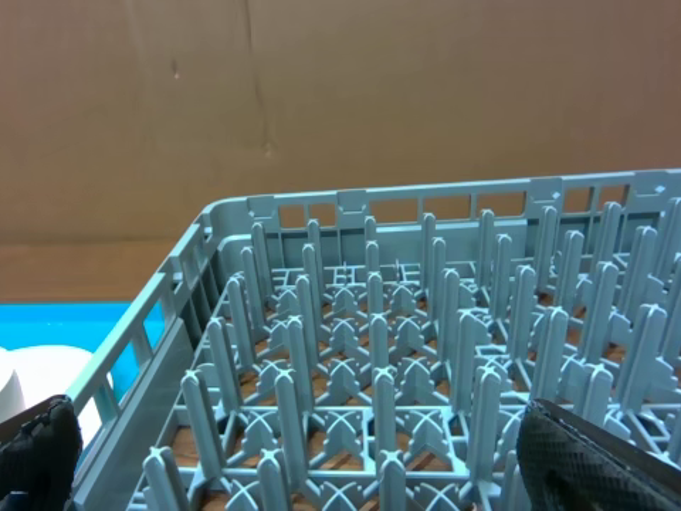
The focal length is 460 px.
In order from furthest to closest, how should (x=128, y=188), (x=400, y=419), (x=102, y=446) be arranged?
(x=128, y=188) → (x=400, y=419) → (x=102, y=446)

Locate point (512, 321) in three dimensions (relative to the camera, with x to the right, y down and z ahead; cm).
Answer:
(12.5, 4.8, 35.0)

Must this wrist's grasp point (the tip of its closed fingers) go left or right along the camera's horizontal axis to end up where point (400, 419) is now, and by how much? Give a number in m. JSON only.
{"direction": "right", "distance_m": 0.050}

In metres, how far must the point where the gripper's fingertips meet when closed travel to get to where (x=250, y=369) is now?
0.300

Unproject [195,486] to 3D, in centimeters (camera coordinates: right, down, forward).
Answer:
(-8.9, 14.2, 27.5)

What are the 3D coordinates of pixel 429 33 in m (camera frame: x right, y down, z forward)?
(0.098, -0.248, 0.523)

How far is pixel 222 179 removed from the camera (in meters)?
0.615

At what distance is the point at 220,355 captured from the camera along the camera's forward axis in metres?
0.311

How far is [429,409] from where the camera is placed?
0.324 meters

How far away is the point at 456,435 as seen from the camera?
1.012 ft

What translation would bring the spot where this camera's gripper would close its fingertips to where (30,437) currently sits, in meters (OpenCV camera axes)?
(-0.044, -0.003, -0.021)

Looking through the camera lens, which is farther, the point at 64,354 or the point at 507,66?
the point at 507,66

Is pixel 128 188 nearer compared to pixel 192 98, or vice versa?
pixel 192 98

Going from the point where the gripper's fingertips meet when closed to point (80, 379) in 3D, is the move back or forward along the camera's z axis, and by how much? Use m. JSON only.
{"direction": "forward", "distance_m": 0.137}

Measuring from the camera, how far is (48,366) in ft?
1.065

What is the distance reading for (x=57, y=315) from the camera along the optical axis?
0.468 m

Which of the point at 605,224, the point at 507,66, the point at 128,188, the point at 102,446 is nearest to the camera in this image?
the point at 102,446

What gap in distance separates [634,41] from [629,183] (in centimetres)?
17.2

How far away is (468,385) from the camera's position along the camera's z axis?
0.307 meters

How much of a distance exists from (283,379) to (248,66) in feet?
1.403

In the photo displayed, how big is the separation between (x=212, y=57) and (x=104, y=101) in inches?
6.39

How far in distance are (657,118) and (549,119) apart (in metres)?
0.115

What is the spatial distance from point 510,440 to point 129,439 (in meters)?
0.226

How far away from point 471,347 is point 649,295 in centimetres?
20.5

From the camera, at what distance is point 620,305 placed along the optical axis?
411 millimetres

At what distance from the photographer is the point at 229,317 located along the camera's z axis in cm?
44.6

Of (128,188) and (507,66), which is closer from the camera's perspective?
(507,66)
